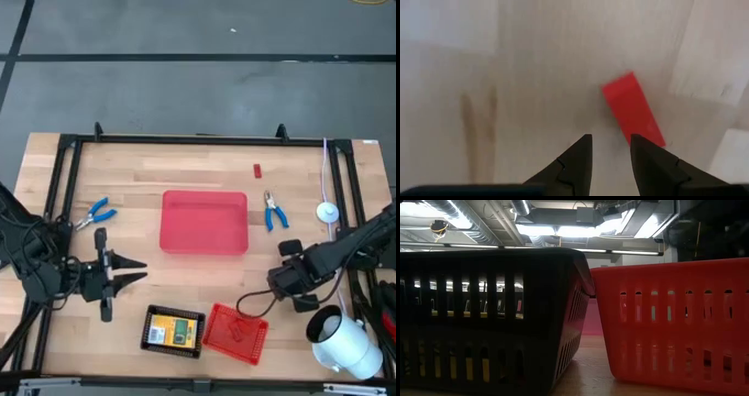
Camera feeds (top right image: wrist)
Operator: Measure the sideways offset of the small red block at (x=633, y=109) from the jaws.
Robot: 1.0 centimeters right
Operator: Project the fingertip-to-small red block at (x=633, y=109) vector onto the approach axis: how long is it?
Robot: approx. 0.6 centimeters
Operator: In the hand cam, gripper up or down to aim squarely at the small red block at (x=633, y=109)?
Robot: up
